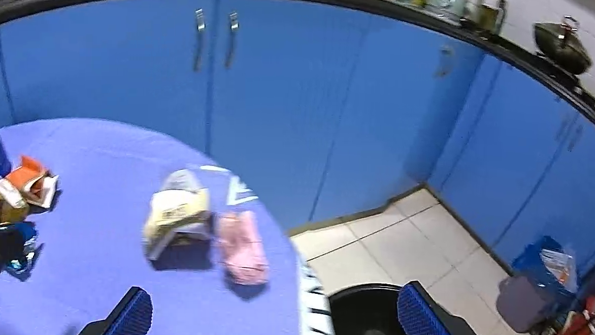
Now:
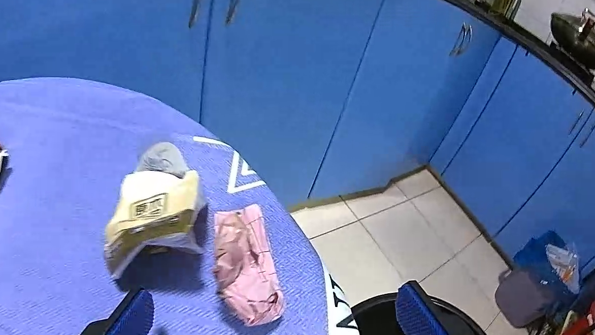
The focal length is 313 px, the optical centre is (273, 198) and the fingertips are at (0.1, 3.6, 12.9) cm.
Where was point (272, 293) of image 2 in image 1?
[260, 264]
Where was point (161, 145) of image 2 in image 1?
[179, 172]
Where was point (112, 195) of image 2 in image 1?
[144, 208]
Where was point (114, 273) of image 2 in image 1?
[152, 255]
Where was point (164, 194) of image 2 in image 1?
[185, 204]
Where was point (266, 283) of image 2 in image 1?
[256, 258]
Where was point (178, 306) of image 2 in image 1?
[195, 278]
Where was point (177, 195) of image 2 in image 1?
[195, 203]
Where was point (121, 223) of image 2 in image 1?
[155, 223]
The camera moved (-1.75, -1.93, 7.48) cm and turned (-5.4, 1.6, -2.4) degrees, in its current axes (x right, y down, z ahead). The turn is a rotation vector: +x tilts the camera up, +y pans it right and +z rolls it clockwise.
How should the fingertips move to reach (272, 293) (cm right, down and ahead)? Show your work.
Same point in image 1: (260, 264)
Lens distortion: small
Without the rotation = (260, 264) rotated by (5.4, -1.6, 2.4) degrees = (249, 233)
Parallax in y = 233 - 293 = -60 px
Pixels from centre = 233 - 198 = 35 px
Depth = (focal length · move down - pixels from centre · move ahead) / parallax = (313 · (-1.93) - 35 · 7.48) / (-60) = (-604.09 - 261.8) / (-60) = -865.89 / (-60) = 14.4 cm
Right of the camera = (x - centre x) · depth / focal length = (272 - 273) · 14.4 / 313 = 0.0 cm
Down from the camera = (y - centre y) · depth / focal length = (293 - 198) · 14.4 / 313 = 4.4 cm
Offset = (right, down, depth) - fingertips = (0.0, 4.4, 14.4) - (0.1, 3.6, 12.9) = (-0.1, 0.8, 1.5) cm
If I closed now, would that point be between the fingertips? maybe
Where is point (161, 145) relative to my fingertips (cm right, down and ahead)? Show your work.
Same point in image 1: (179, 172)
Lens distortion: too large to triangulate
Depth by eye ≈ 19.2 cm
Right of the camera ≈ -7.3 cm
Down from the camera ≈ -3.4 cm
Offset = (right, down, depth) - fingertips = (-7.3, -3.4, 19.2) - (0.1, 3.6, 12.9) = (-7.4, -7.0, 6.3) cm
If I closed now, would that point be between the fingertips? no
